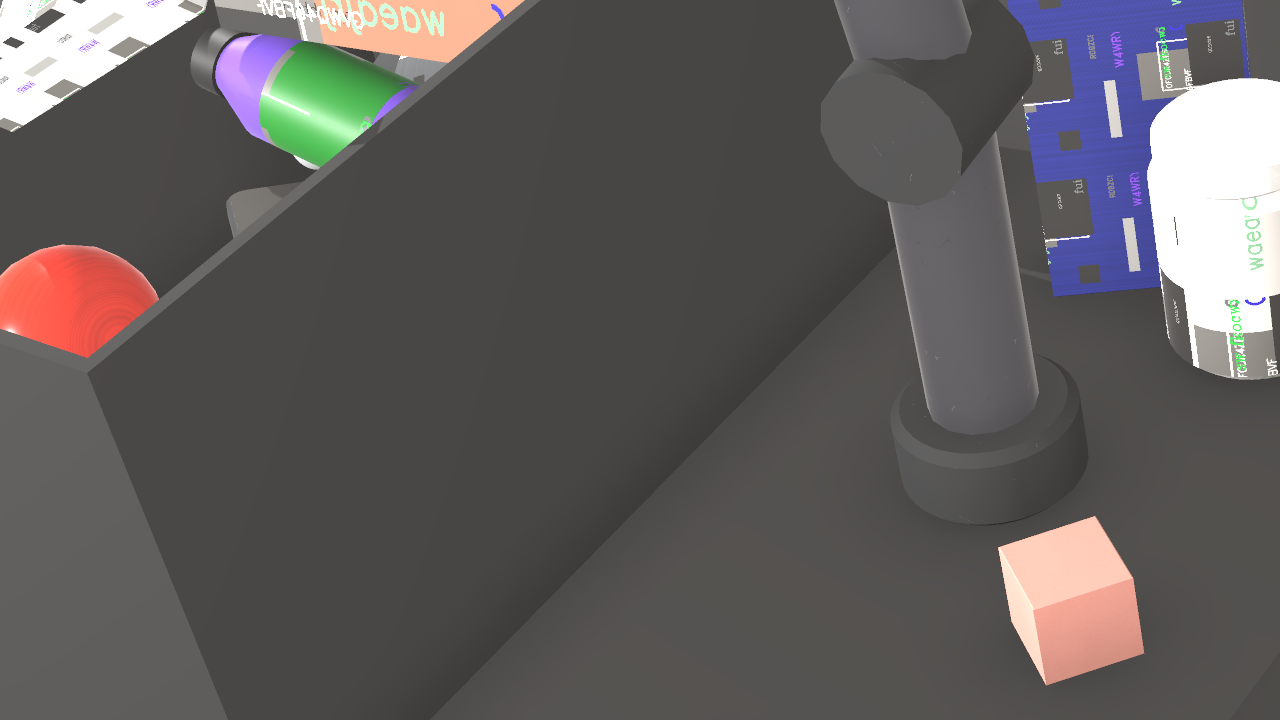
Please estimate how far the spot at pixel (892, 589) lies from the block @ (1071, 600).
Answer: Somewhere around 3.7 inches.
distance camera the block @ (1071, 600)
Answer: The block @ (1071, 600) sits about 38.9 inches away.
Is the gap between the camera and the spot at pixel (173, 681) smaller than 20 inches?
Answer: No.
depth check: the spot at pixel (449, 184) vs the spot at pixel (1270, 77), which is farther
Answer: That would be the spot at pixel (1270, 77).
